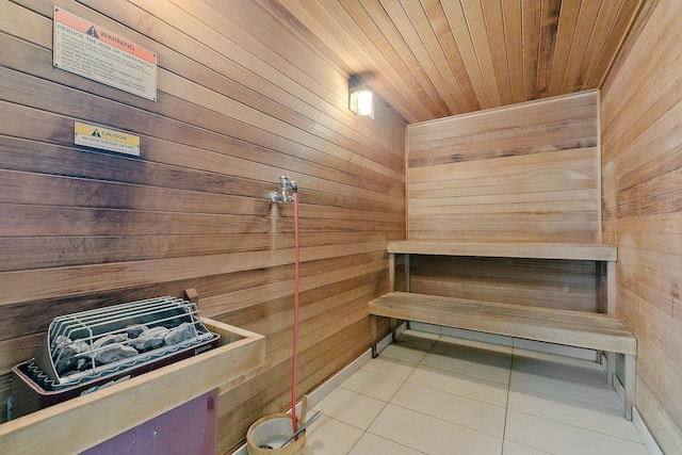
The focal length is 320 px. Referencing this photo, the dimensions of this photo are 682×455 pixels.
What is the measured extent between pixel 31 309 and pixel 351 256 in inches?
70.5

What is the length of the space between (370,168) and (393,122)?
0.76m

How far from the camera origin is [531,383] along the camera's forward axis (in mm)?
2340

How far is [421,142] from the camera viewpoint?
11.1 ft

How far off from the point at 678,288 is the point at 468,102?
2099mm

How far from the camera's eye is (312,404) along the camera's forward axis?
202 cm

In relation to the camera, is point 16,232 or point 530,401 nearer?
point 16,232

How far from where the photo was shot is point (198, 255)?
4.33 ft

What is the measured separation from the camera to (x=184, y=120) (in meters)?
1.27

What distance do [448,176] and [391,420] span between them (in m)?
2.30

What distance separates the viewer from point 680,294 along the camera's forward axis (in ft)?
4.40

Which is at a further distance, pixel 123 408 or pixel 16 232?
pixel 16 232

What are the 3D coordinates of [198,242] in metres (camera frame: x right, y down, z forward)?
(-0.60, 0.06, 1.32)

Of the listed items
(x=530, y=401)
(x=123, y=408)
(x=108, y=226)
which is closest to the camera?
(x=123, y=408)

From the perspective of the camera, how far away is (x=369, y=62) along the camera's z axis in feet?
7.26

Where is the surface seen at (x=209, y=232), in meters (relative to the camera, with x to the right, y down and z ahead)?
(-0.57, 0.02, 1.37)

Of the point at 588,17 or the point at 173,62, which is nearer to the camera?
the point at 173,62

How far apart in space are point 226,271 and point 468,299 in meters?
2.38

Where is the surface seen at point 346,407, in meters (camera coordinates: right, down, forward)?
(0.04, 1.15, 2.02)

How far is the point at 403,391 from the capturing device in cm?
222

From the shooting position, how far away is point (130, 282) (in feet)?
3.62

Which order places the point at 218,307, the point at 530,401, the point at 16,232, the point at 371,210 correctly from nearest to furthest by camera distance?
1. the point at 16,232
2. the point at 218,307
3. the point at 530,401
4. the point at 371,210

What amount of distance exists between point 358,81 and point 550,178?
6.18ft
